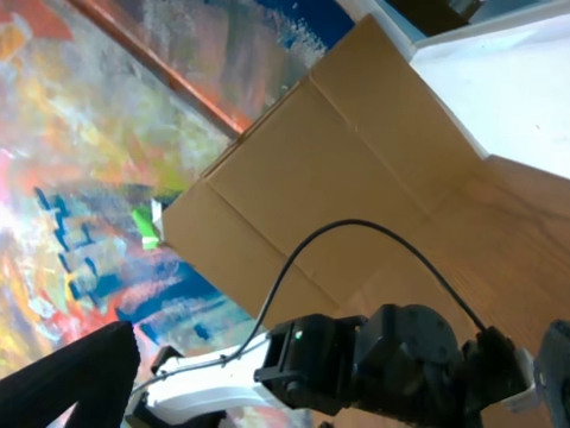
How much distance lies between the flat brown cardboard sheet at (322, 178) and the colourful painted wall at (50, 143), point to point? A rough figure will do. Tell me briefly.
Answer: ~720mm
What's the depth to the flat brown cardboard sheet at (322, 178)? A rough figure will do. Answer in a sentence.
Answer: The flat brown cardboard sheet at (322, 178) sits about 1066mm away.
i need the depth for the colourful painted wall at (50, 143)
A rough figure will do. Tell me briefly.
Answer: About 1054mm from the camera.
What distance separates the spot at (419, 164) from the camera? A rough figure will do. Tell me briefly.
Answer: Roughly 1056mm.
